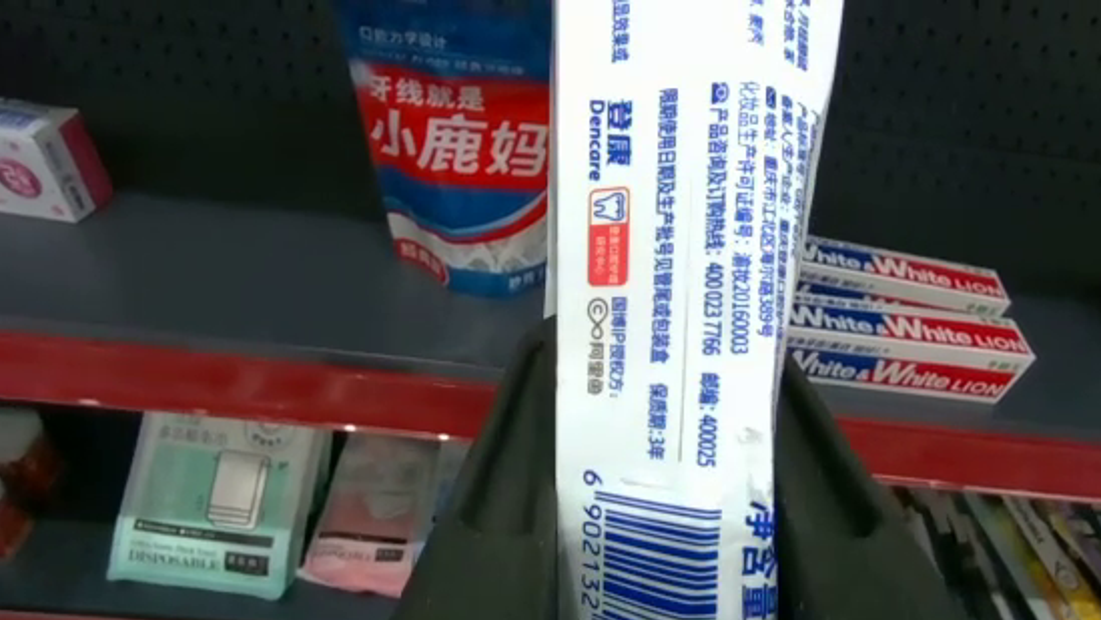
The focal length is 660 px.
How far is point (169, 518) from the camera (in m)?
0.685
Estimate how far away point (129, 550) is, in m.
0.680
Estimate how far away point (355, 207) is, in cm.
49.1
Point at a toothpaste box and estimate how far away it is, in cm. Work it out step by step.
Location: (929, 352)
Opposite edges: (905, 392), (915, 307)
Size in pixels = √((915 - 905)² + (392 - 307)²) = 86 px
True size ≈ 5.4 cm
Depth = focal length × true size / size in pixels = 660 × 5.4 / 86 = 41.4 cm
